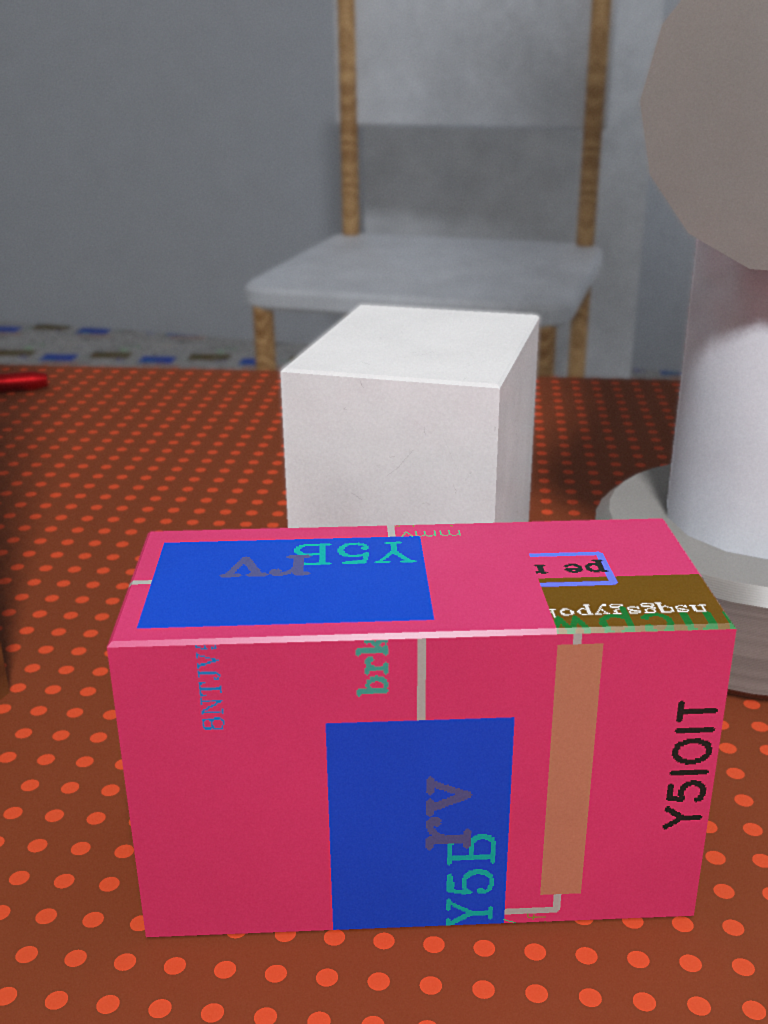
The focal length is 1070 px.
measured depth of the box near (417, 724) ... 8 inches
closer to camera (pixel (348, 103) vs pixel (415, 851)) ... pixel (415, 851)
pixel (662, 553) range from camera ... 9 inches
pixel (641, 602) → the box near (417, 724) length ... 2 inches
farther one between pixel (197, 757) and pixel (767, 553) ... pixel (767, 553)
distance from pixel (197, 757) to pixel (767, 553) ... 7 inches
